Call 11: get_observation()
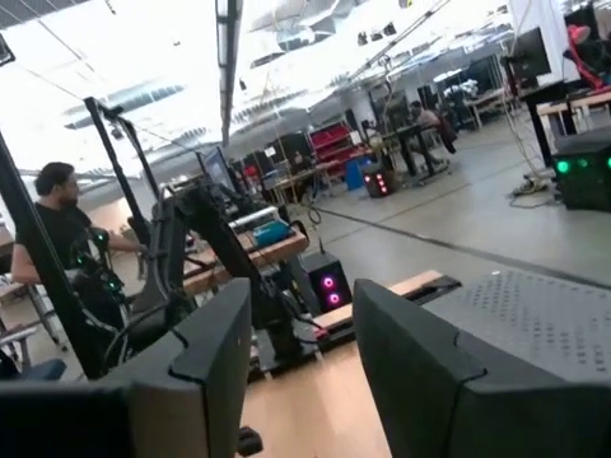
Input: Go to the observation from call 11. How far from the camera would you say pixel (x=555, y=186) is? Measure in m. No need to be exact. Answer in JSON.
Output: {"result_m": 3.9}
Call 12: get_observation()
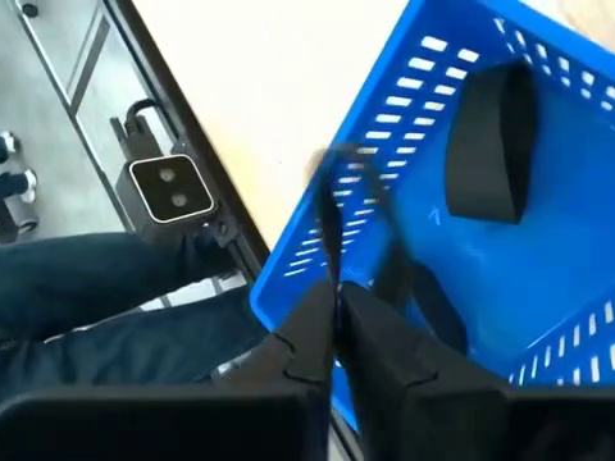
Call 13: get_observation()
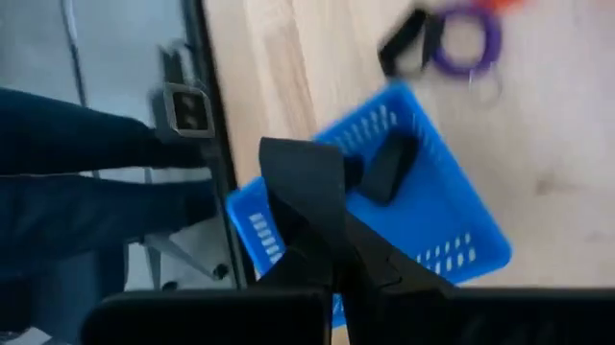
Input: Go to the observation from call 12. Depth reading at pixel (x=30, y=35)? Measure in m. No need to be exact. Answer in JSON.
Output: {"result_m": 2.2}
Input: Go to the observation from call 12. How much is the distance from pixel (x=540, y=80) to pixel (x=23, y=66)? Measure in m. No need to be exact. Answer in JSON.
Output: {"result_m": 3.0}
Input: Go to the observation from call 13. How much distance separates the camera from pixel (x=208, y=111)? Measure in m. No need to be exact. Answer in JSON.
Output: {"result_m": 0.3}
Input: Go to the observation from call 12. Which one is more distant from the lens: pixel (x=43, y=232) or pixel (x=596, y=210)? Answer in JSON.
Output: {"result": "pixel (x=43, y=232)"}
